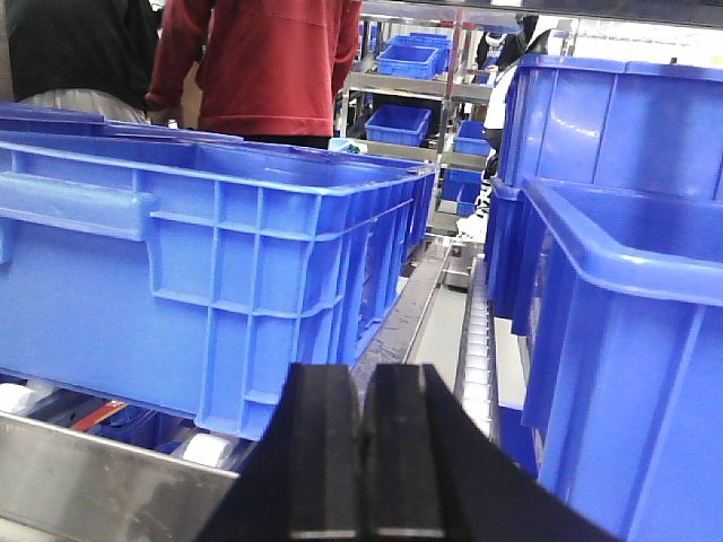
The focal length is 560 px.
Operator: Can you see whether the spot at (321,262) or the spot at (635,391) is farther from the camera? Reply in plain English.
Robot: The spot at (321,262) lies farther out.
Operator: From the camera's point of view, is the spot at (67,461) or the spot at (593,191) farther away? Reply in plain English.
Robot: The spot at (593,191) is deeper.
Operator: Which is farther away in this picture, the spot at (625,66) or the spot at (114,335)? Reply in plain English.
Robot: I'd go with the spot at (625,66).
Operator: How far off is the spot at (528,517) from whoever took this picture? Reply in plain English.
Robot: 0.070 m from the camera.
Operator: The spot at (635,391) and the spot at (625,66): distance? Reply in plain English.
Robot: About 0.506 m apart.
